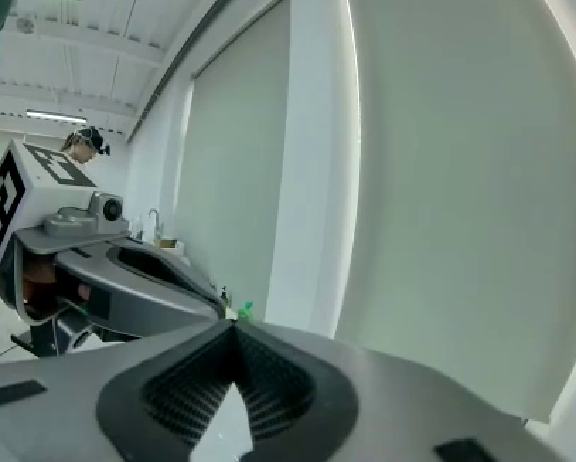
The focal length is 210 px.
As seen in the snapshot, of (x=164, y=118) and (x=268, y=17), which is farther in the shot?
(x=164, y=118)

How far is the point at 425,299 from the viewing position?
1.906ft

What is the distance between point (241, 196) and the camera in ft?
3.479

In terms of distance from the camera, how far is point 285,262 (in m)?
0.712

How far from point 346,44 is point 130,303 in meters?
0.937

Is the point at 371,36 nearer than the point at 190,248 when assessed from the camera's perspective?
Yes

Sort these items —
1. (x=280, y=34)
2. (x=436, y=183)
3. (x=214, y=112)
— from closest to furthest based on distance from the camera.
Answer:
(x=436, y=183), (x=280, y=34), (x=214, y=112)

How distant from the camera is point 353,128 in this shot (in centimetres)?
66.6

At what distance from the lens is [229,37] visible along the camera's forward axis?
112.2 cm

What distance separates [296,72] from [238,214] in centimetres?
70.0

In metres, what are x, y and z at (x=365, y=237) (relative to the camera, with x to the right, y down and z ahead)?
(0.253, 0.022, 0.704)

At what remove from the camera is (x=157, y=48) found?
1.357m

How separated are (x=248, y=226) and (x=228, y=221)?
0.169m

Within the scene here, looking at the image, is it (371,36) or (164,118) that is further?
(164,118)

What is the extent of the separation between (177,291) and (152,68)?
2681 millimetres

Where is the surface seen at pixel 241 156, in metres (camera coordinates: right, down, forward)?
(-0.238, -0.393, 1.066)

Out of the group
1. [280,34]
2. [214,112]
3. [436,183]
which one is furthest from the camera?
[214,112]

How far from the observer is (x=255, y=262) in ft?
3.221

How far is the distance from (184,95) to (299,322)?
6.451 ft

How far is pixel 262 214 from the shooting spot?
96.2 cm

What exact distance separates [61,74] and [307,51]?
299.9 cm

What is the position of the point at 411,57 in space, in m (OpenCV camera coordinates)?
(0.432, -0.541, 0.551)

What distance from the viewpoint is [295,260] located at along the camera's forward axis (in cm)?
68.6
